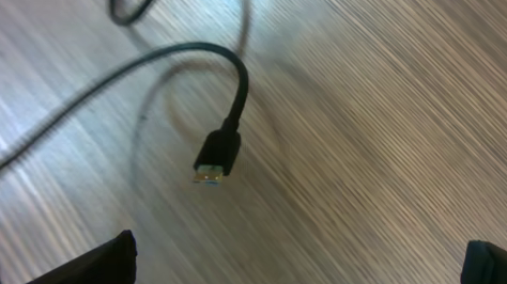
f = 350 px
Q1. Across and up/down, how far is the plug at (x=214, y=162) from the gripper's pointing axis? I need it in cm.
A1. left: 6.0 / down: 4.2

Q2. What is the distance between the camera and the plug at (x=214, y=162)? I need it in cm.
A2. 22.7

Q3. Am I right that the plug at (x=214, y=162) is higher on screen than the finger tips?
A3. yes

